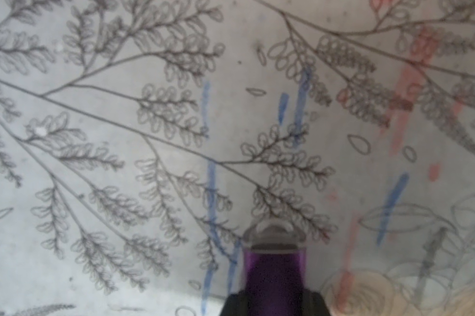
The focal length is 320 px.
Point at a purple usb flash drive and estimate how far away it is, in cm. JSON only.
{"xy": [273, 240], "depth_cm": 9.3}
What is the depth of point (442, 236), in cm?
9.1
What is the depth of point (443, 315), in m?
0.10
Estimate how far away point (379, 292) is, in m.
0.10
